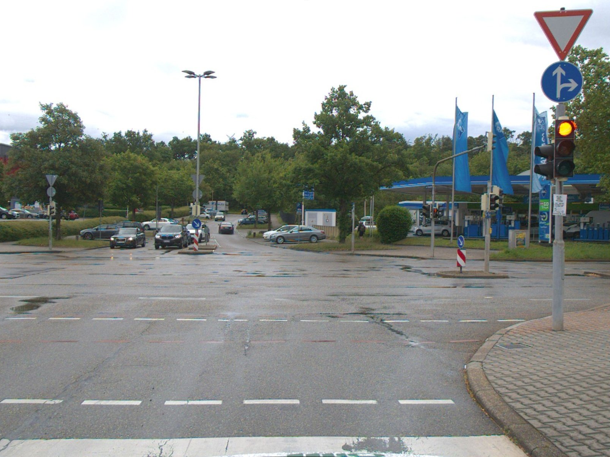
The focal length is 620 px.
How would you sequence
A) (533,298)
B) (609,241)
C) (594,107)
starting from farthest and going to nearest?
1. (609,241)
2. (594,107)
3. (533,298)

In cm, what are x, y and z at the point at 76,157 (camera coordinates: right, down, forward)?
(-1592, -472, 4282)

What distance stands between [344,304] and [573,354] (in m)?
6.11

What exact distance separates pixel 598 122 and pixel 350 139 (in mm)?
16269

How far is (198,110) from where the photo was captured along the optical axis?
121 feet

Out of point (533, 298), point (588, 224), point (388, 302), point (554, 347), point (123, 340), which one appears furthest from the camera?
point (588, 224)

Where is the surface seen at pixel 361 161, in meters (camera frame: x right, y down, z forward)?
(3.82, -4.26, 41.18)

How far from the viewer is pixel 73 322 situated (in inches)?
385

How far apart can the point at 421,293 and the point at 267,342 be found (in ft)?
24.6

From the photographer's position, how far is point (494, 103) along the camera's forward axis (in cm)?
4331

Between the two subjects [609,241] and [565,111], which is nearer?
[565,111]

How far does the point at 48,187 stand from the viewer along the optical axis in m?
42.8

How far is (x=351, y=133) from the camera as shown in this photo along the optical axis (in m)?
45.2

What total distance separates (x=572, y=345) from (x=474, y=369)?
6.37 ft

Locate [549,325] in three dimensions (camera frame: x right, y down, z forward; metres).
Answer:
(3.80, 1.43, 9.58)

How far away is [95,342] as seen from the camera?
26.8 ft

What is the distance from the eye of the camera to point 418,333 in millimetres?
9371

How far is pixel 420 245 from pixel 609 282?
26209 mm

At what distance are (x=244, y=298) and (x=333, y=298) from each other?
6.69 ft

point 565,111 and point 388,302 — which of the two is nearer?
point 388,302

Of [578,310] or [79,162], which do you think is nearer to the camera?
[578,310]

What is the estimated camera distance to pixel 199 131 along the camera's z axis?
1452 inches

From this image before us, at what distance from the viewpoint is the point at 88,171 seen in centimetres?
4360
